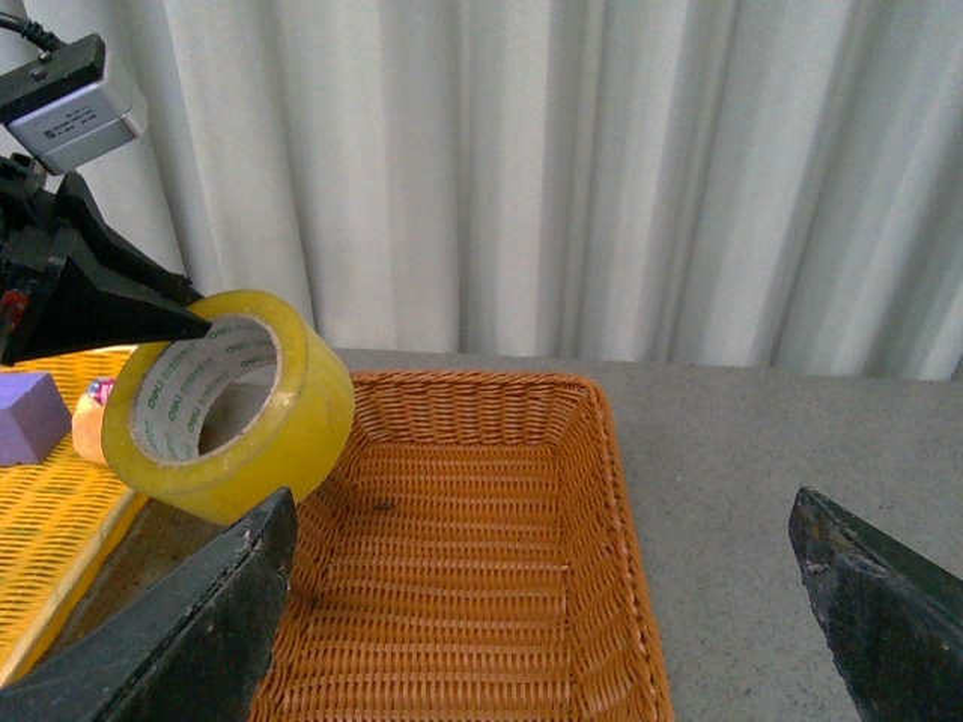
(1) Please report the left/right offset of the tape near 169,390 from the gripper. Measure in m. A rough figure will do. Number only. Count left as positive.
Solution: +0.17
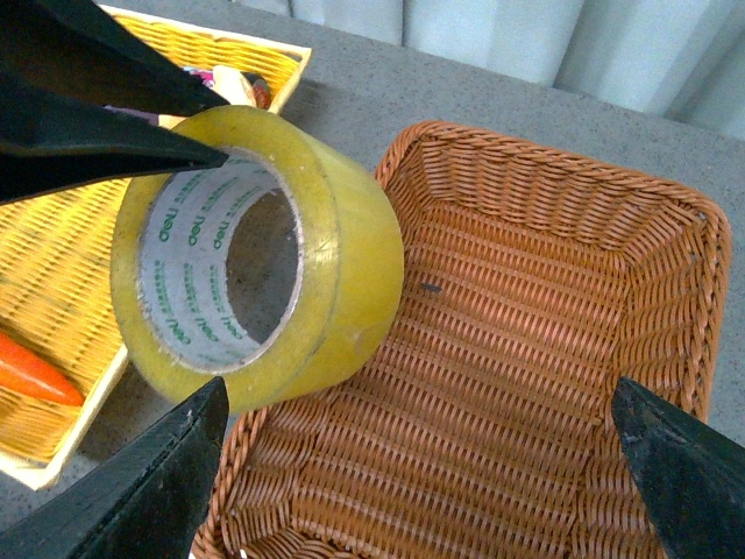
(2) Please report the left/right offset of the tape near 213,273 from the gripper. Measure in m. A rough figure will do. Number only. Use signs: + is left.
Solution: +0.08
